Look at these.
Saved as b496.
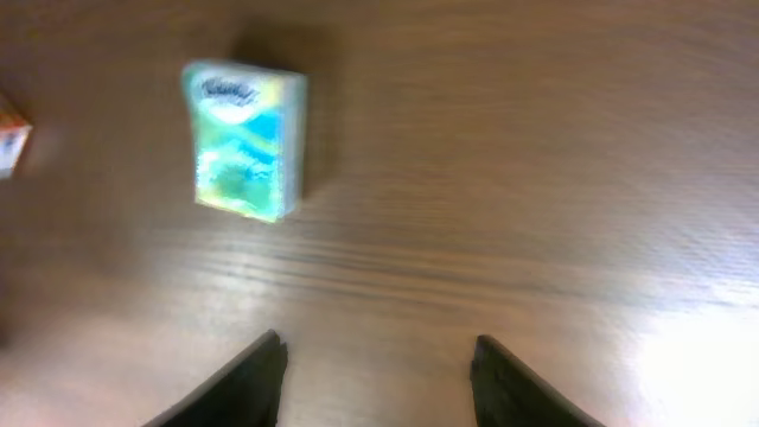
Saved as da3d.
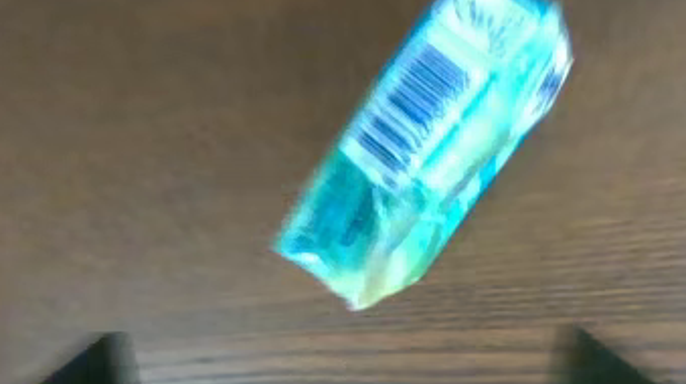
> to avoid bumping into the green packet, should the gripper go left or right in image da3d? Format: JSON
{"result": "left"}
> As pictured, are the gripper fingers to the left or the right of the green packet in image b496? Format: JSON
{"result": "right"}
